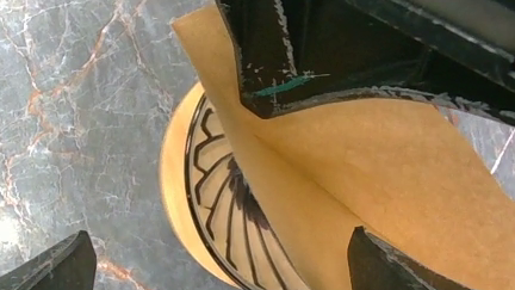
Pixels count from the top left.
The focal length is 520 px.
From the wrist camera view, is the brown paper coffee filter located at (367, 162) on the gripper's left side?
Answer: no
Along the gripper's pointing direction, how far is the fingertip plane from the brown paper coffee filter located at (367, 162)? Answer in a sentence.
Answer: Projected onto the approach axis, the distance from the fingertips to the brown paper coffee filter located at (367, 162) comes to 2.6 centimetres.
